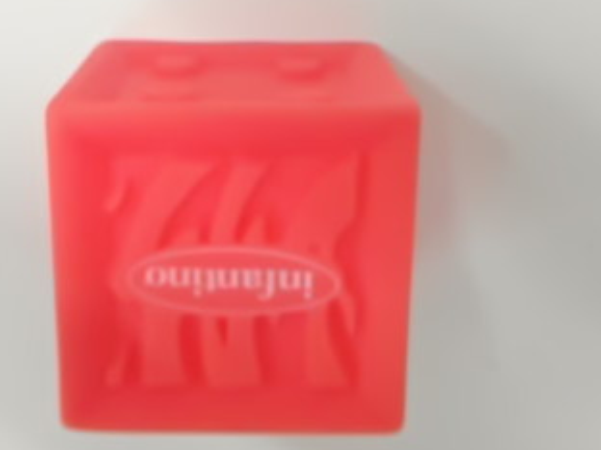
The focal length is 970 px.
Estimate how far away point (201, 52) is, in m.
0.179
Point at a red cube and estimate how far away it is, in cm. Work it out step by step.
Pixel: (232, 179)
Edges: (54, 237), (413, 237)
Size in pixels = 413 - 54 = 359 px
Real size ≈ 5.3 cm
Distance from the camera = focal length × real size / size in pixels = 970 × 5.3 / 359 = 14.3 cm
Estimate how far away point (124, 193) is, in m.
0.142
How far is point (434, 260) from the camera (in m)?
0.204
